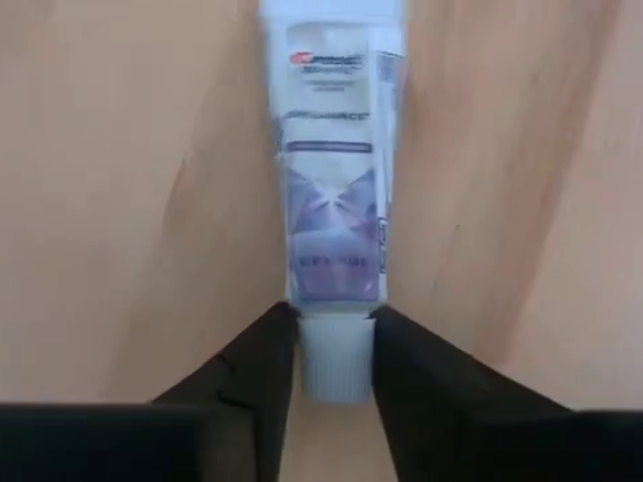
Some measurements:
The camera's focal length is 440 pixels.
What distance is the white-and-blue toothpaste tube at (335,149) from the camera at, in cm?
Approximately 9.0 centimetres.
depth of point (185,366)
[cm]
Approximately 10.1 centimetres.
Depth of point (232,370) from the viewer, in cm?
Point (232,370) sits about 6.8 centimetres away.
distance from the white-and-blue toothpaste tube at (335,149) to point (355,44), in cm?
Roughly 2.3 centimetres.
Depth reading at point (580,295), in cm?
Estimated at 10.9 centimetres.
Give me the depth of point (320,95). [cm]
Point (320,95) sits about 9.1 centimetres away.
